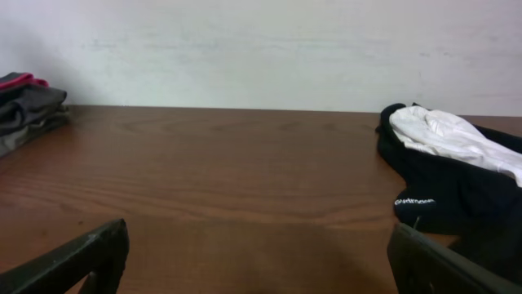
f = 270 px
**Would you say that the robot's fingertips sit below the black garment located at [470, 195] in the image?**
Yes.

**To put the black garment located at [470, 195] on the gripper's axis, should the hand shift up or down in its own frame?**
To aim directly at the black garment located at [470, 195], the end effector must shift, in its own frame, down.

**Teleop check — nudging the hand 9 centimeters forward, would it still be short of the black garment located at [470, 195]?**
Yes

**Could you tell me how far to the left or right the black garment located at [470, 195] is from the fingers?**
25.5 centimeters to the right to line up with the black garment located at [470, 195].

